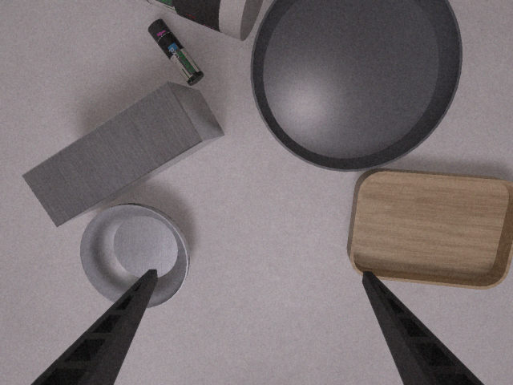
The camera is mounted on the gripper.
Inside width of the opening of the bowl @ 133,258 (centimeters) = 8.9
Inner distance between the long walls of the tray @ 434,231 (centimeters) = 8.1
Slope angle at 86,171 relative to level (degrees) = 0
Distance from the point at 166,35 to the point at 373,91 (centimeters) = 15.8
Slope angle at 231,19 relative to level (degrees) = 50
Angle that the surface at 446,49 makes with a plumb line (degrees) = 23
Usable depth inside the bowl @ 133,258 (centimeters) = 2.4
